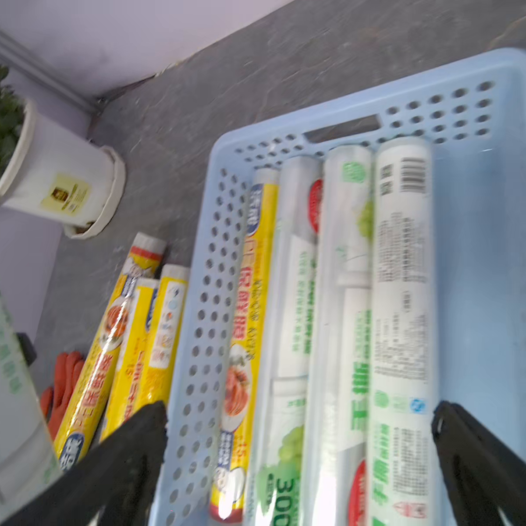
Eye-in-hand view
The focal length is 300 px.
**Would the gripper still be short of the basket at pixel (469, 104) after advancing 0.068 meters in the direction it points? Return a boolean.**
true

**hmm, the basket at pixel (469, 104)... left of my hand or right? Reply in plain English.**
In this image, the basket at pixel (469, 104) sits on the gripper's right.

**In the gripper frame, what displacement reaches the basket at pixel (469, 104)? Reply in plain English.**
In the gripper frame, the offset from the fingertips to the basket at pixel (469, 104) is 0.120 meters to the right, 0.085 meters up and 0.169 meters forward.

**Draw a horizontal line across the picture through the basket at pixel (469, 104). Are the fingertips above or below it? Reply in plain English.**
The fingertips appear below the basket at pixel (469, 104) in the picture.

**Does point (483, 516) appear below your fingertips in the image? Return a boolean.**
True.

